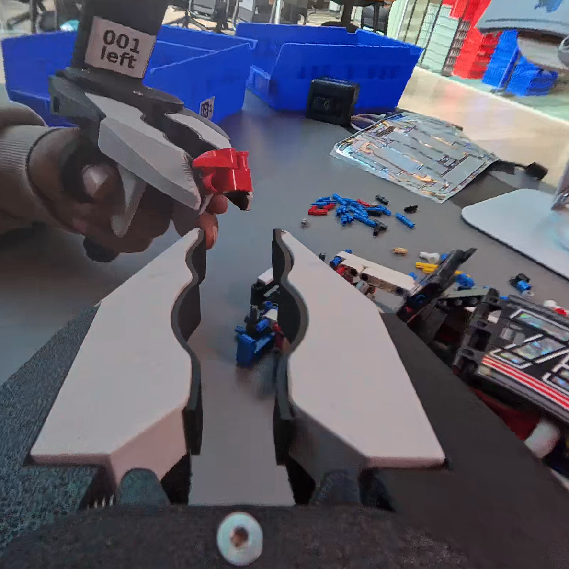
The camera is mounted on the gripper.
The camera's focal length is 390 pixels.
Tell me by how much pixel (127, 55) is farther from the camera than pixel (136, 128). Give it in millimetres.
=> 73 mm
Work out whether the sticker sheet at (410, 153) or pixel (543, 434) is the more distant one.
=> the sticker sheet at (410, 153)
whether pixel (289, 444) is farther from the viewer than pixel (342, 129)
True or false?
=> false
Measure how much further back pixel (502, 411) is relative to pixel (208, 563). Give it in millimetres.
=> 152 mm
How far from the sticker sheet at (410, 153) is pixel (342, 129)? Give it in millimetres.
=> 139 mm
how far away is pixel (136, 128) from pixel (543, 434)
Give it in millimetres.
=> 210 mm
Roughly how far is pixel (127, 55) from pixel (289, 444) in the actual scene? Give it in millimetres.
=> 258 mm
